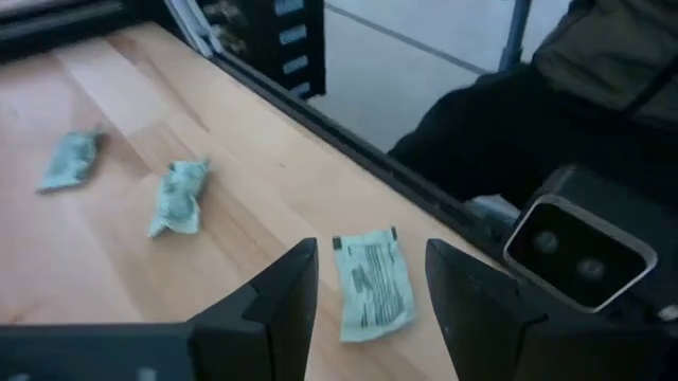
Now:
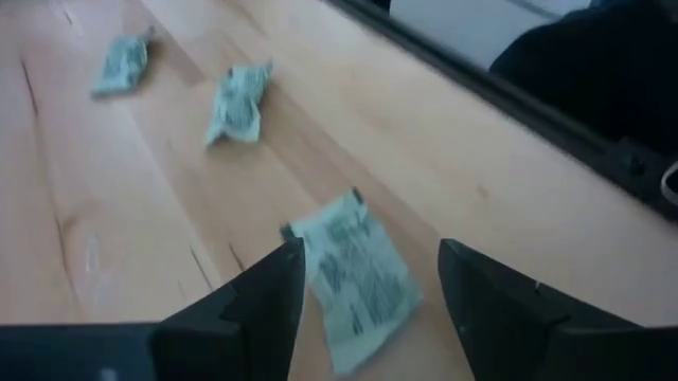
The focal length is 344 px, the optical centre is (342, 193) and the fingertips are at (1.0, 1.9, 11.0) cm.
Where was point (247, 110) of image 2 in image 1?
[187, 204]
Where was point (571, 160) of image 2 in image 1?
[450, 231]
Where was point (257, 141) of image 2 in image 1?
[197, 231]
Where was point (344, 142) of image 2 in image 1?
[272, 228]
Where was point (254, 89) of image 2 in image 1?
[194, 184]
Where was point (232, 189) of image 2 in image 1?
[174, 278]
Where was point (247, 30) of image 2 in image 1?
[188, 123]
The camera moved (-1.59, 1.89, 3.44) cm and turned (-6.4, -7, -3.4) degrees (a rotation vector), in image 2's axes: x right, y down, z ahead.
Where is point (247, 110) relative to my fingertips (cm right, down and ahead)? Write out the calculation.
Match in image 1: (187, 204)
Lens distortion: small
With the camera's turn undone = (187, 204) rotated by (6.4, 7, 3.4) degrees = (235, 158)
Disparity in y = 158 - 110 = 48 px
Pixels from centre = 158 - 193 = -35 px
Depth = (focal length * move down - pixels from centre * move ahead) / disparity = (344 * 1.89 - (-35) * 3.44) / 48 = (650.16 - (-120.4)) / 48 = 770.56 / 48 = 16.1 cm
Right of the camera = (x - centre x) * depth / focal length = (247 - 342) * 16.1 / 344 = -4.4 cm
Down from the camera = (y - centre y) * depth / focal length = (110 - 193) * 16.1 / 344 = -3.9 cm
Offset = (right, down, depth) - fingertips = (-4.4, -3.9, 16.1) - (1.0, 1.9, 11.0) = (-5.4, -5.8, 5.1) cm
Would closing now pinch that exact spot? no
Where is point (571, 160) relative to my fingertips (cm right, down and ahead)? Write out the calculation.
Match in image 1: (450, 231)
Lens distortion: small
With the camera's turn undone = (450, 231) rotated by (6.4, 7, 3.4) degrees = (496, 201)
Disparity in x = 496 - 571 = -75 px
Pixels from centre = 496 - 342 = 154 px
Depth = (focal length * move right - pixels from centre * move ahead) / disparity = (344 * (-1.59) - 154 * 3.44) / (-75) = (-546.96 - 529.76) / (-75) = -1076.72 / (-75) = 14.4 cm
Right of the camera = (x - centre x) * depth / focal length = (571 - 342) * 14.4 / 344 = 9.6 cm
Down from the camera = (y - centre y) * depth / focal length = (160 - 193) * 14.4 / 344 = -1.4 cm
Offset = (right, down, depth) - fingertips = (9.6, -1.4, 14.4) - (1.0, 1.9, 11.0) = (8.6, -3.3, 3.4) cm
Would closing now pinch that exact spot? no
